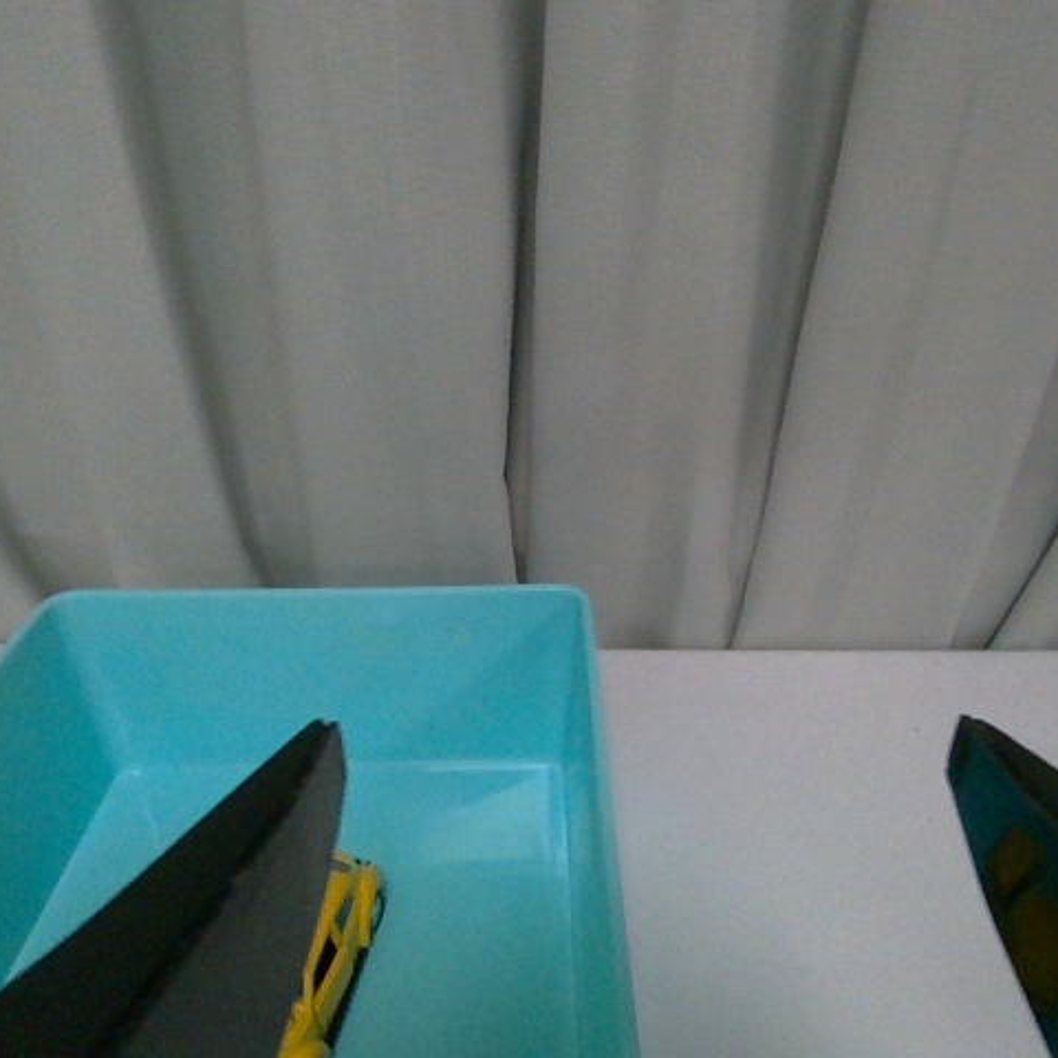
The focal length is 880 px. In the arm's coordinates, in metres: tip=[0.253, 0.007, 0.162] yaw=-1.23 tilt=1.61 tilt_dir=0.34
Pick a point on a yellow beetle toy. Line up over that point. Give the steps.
Yellow beetle toy: pixel (338, 951)
Where the gripper would land: below the picture
Offset right in the picture ~ -0.084 m
Offset up in the picture ~ 0.138 m
Picture right, in the arm's axes = (cos(yaw), sin(yaw)) = (cos(-1.23), sin(-1.23)) = (0.334, -0.942)
Picture up, in the arm's axes = (-sin(yaw), cos(yaw)) = (0.942, 0.334)
Move = offset right * picture right + offset up * picture up = -0.084 * (0.334, -0.942) + 0.138 * (0.942, 0.334) = (0.102, 0.125) m
Goal = tip + move = (0.253, 0.007) + (0.102, 0.125) = (0.355, 0.132) m
Distance to move = sqrt(0.102**2 + 0.125**2) = 0.161 m
Lined up already (within 0.02 m)? 0.161 >= 0.02, so no
